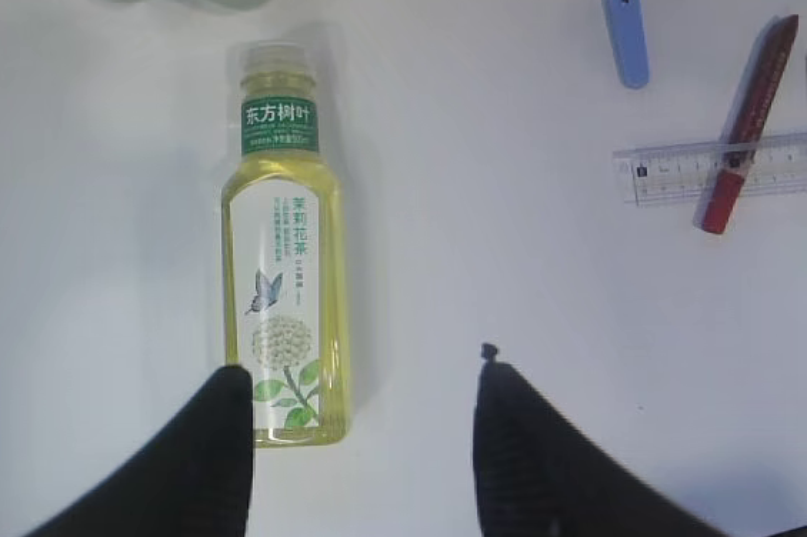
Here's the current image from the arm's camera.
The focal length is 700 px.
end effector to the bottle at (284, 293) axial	8.0 inches.
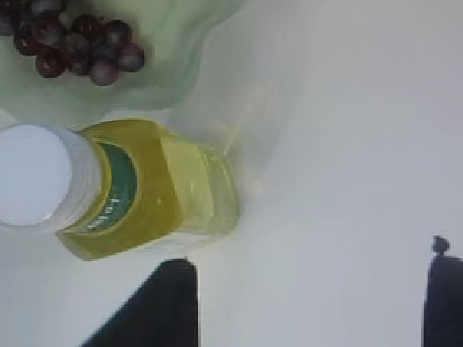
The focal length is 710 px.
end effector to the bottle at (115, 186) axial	6.3 inches.
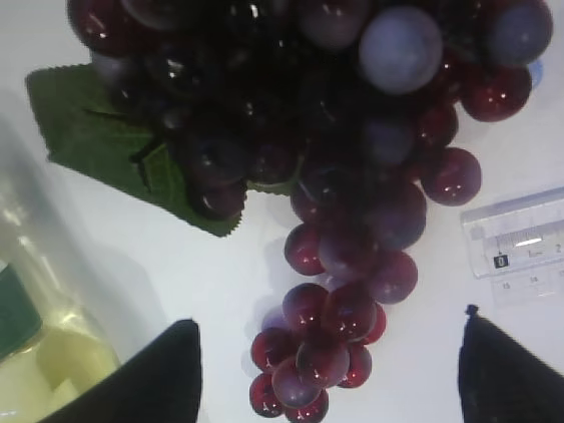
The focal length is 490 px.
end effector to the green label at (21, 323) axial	2.2 inches.
